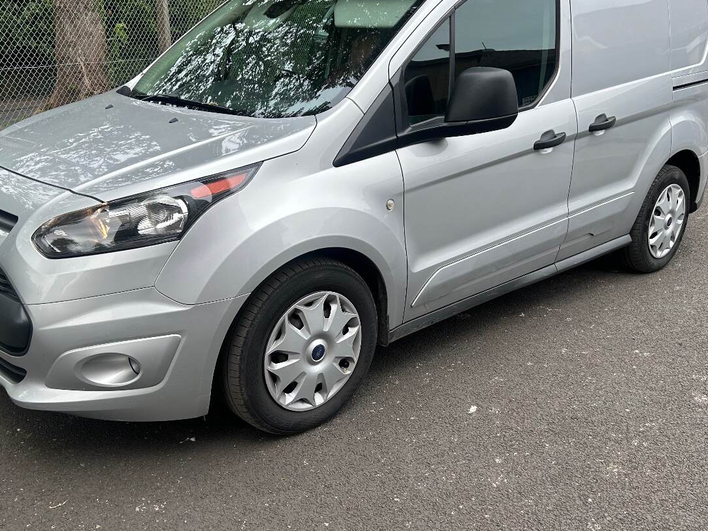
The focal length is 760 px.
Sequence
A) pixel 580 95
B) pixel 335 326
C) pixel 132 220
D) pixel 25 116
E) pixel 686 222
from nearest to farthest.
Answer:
pixel 132 220 → pixel 335 326 → pixel 580 95 → pixel 686 222 → pixel 25 116

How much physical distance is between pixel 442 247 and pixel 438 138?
49 cm

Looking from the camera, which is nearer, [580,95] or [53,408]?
[53,408]

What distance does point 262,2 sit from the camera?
3968 millimetres

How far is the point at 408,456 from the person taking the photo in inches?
120

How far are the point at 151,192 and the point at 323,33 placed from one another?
1284 millimetres

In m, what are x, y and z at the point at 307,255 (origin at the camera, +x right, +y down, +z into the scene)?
(-0.18, -0.04, 2.95)

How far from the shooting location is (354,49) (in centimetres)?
328

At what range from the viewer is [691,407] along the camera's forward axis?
3397 mm

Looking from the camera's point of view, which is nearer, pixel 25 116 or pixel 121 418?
pixel 121 418

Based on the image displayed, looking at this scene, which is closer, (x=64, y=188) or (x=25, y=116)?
(x=64, y=188)

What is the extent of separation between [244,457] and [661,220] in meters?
3.16

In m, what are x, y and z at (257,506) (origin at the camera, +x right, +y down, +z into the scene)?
(-0.35, 0.86, 2.73)

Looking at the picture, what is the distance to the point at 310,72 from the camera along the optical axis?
333 cm

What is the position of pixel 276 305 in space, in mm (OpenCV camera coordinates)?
(-292, 150, 2863)

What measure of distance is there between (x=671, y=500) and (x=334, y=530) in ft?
4.04

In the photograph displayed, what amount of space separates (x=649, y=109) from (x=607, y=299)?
1.13 m

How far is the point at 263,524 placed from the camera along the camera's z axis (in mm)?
2638

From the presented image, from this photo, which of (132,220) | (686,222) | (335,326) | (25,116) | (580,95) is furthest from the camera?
(25,116)

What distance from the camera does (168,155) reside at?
9.33 feet

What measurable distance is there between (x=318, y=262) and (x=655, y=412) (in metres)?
1.64

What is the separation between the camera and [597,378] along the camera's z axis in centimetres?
366

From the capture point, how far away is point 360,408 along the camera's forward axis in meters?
3.40
